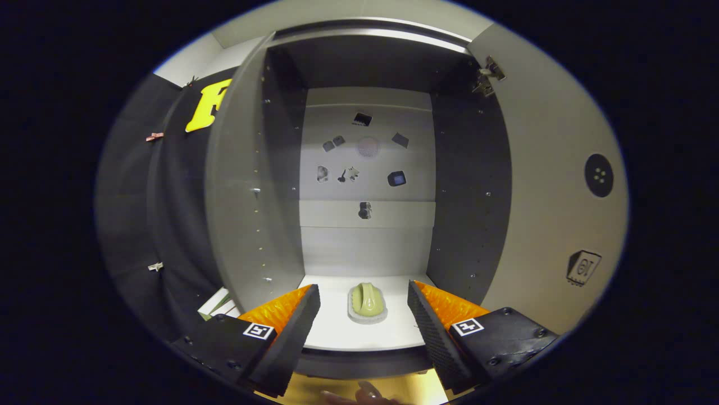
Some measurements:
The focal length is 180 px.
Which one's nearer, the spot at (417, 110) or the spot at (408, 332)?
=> the spot at (408, 332)
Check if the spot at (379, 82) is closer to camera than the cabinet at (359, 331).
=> no
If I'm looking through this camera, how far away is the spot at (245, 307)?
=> 0.18 m
